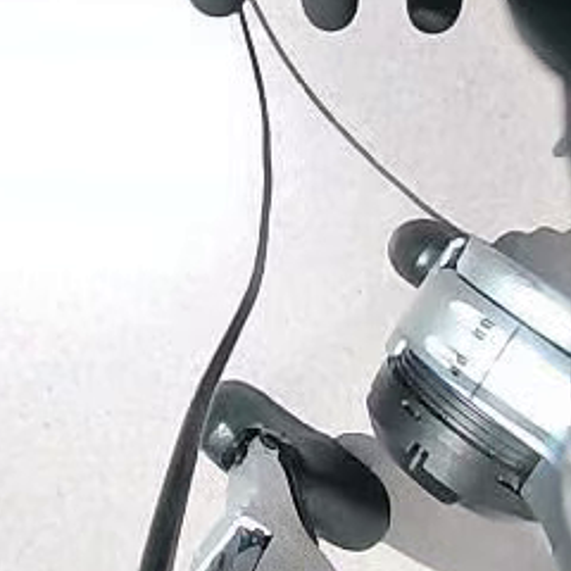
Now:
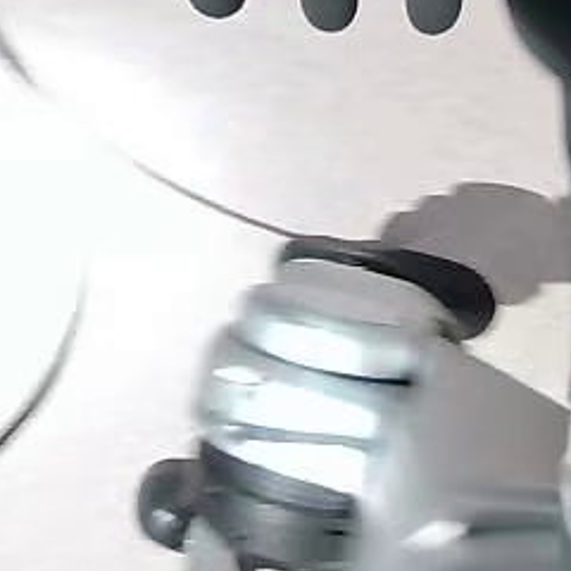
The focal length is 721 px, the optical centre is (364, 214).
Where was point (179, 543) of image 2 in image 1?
[230, 462]
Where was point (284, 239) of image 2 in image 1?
[404, 212]
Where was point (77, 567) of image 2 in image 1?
[115, 453]
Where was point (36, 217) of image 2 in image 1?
[189, 117]
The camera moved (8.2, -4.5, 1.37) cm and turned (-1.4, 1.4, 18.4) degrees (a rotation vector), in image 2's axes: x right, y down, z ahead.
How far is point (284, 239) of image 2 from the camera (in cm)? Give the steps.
Same point in image 1: (404, 212)
Lens distortion: small
Without the rotation = (404, 212) rotated by (1.4, -1.4, -18.4) degrees = (381, 185)
Shift in x = 381 − 284 = 97 px
Pixels from centre = 381 − 364 = 17 px
Depth = (focal length × move right − pixels from centre × move ahead) ÷ shift = (721 × 8.2 − 17 × 1.37) ÷ 97 = (5912.2 − 23.29) ÷ 97 = 5888.91 ÷ 97 = 60.7 cm
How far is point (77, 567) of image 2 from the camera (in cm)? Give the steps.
Same point in image 1: (115, 453)
Lens distortion: small
Without the rotation = (115, 453) rotated by (1.4, -1.4, -18.4) degrees = (183, 504)
Shift in x = 183 − 77 = 106 px
Pixels from centre = 183 − 364 = -181 px
Depth = (focal length × move right − pixels from centre × move ahead) ÷ shift = (721 × 8.2 − (-181) × 1.37) ÷ 106 = (5912.2 − (-247.97)) ÷ 106 = 6160.17 ÷ 106 = 58.1 cm
